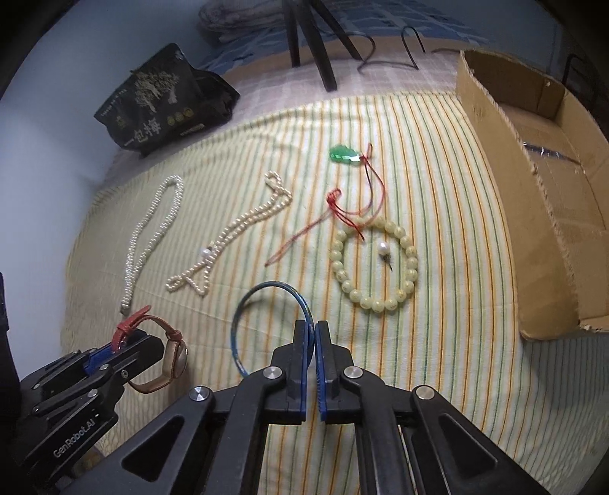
### whats closer to the camera point (x=431, y=106) or point (x=393, y=335)
[a] point (x=393, y=335)
[b] point (x=431, y=106)
[a]

### At what distance from the camera does point (x=180, y=304) appear?
[a] 183 millimeters
[b] 318 millimeters
[a]

### What's the depth of point (x=305, y=110) in this frame?
[a] 210 millimeters
[b] 129 millimeters
[a]

### How far is point (x=363, y=93) from where the picture was taken?
[a] 209 millimeters
[b] 102 millimeters
[a]

### Check whether the distance from the camera to point (x=389, y=104) is below 300 millimeters.
[a] No
[b] Yes
[b]

